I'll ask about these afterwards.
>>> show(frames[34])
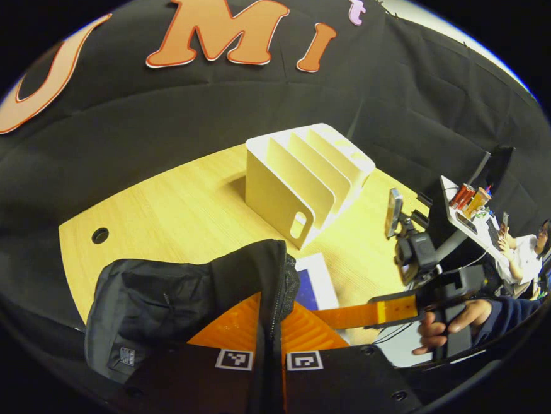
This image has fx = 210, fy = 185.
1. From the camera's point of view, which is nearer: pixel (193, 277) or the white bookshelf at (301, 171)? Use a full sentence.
Between pixel (193, 277) and the white bookshelf at (301, 171), the lens is nearest to pixel (193, 277).
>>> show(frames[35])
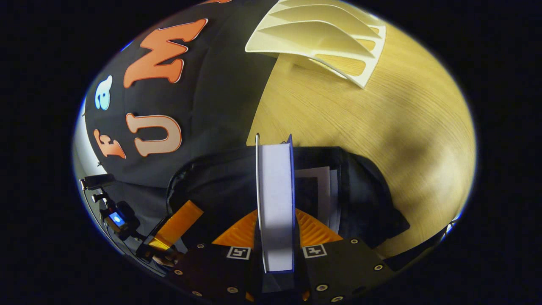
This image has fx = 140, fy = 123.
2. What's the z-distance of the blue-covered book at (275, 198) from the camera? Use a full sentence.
From the viewpoint of this photo, the blue-covered book at (275, 198) is 11.4cm away.
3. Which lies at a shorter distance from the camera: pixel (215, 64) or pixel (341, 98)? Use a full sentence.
Measured from the camera, the closer of pixel (215, 64) and pixel (341, 98) is pixel (341, 98).
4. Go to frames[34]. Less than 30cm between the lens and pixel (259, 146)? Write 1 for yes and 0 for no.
0
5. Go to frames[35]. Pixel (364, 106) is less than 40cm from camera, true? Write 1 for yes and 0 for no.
1
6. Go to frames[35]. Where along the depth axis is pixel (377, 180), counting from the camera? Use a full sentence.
The distance from the camera to pixel (377, 180) is 15.3cm.
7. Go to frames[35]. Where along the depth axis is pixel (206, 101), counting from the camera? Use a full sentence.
Looking through the camera, pixel (206, 101) is about 47.2cm away.
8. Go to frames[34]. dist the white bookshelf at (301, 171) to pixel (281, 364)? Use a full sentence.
distance from the white bookshelf at (301, 171) to pixel (281, 364) is roughly 47.1cm
